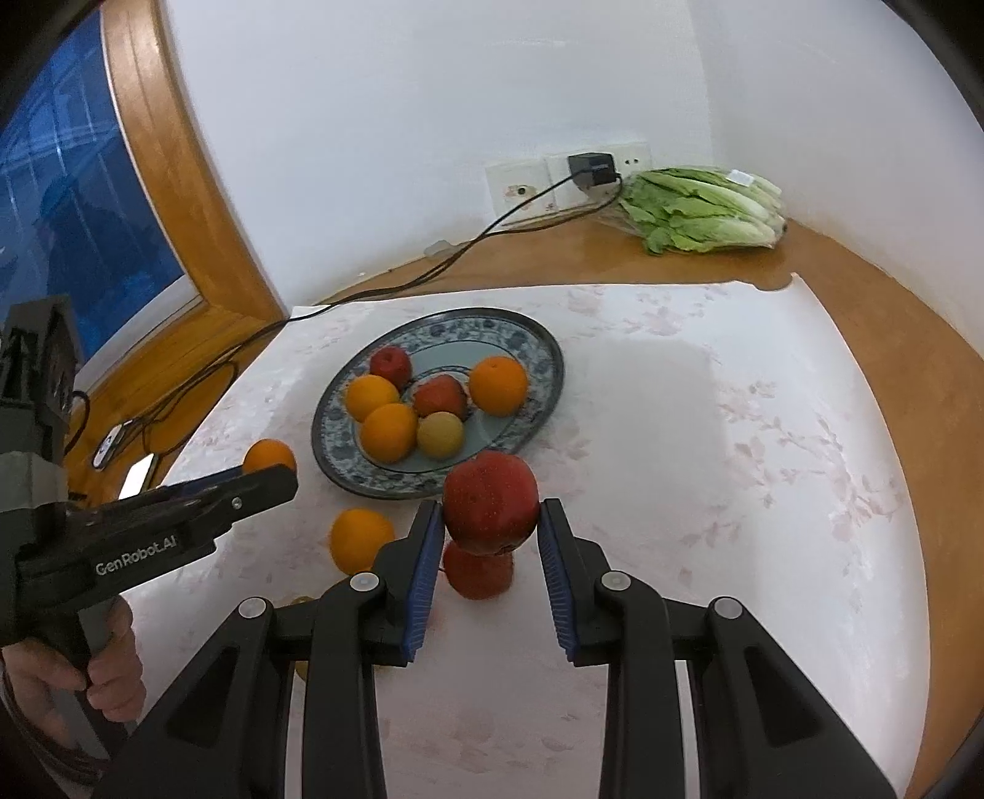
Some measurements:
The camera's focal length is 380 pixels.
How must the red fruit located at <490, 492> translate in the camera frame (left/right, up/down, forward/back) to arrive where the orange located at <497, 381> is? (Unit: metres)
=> right 0.003 metres, up 0.041 metres, forward 0.100 metres
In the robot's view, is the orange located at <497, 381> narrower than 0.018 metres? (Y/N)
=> N
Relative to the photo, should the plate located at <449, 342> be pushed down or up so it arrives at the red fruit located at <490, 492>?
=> down
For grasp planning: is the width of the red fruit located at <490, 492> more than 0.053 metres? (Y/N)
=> N
